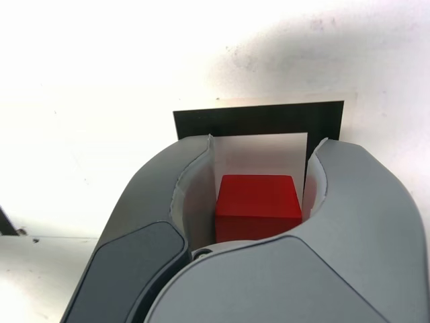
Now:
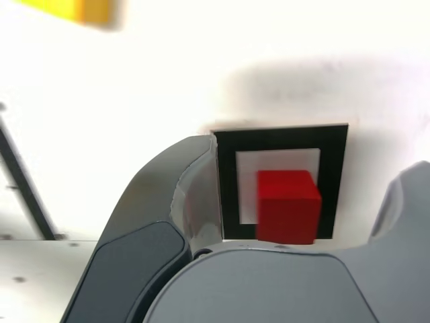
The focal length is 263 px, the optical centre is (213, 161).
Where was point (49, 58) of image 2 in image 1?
out of view
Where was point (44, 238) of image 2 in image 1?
[1, 233]
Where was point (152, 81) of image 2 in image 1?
[96, 47]
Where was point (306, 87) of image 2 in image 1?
[290, 52]
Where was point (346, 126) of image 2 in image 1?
[341, 103]
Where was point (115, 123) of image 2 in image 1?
[60, 102]
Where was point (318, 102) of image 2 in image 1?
[306, 73]
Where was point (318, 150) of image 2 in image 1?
[305, 134]
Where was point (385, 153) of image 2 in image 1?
[391, 138]
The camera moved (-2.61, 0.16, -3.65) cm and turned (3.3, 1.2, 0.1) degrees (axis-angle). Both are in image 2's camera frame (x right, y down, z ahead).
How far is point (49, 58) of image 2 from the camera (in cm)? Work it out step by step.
In image 1: out of view, so can't triangulate
Depth by eye ≈ 18.5 cm
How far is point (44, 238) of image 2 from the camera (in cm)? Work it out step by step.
In image 1: (1, 233)
Lens distortion: small
Without the rotation = (1, 233) rotated by (-3.3, -1.2, -0.1) degrees = (-12, 251)
Parallax in x = -12 - 44 = -56 px
Pixels from centre = -12 - 213 = -225 px
Depth = (focal length * move right - pixels from centre * move ahead) / parallax = (263 * (-2.61) - (-225) * (-3.65)) / (-56) = (-686.43 - 821.25) / (-56) = -1507.68 / (-56) = 26.9 cm
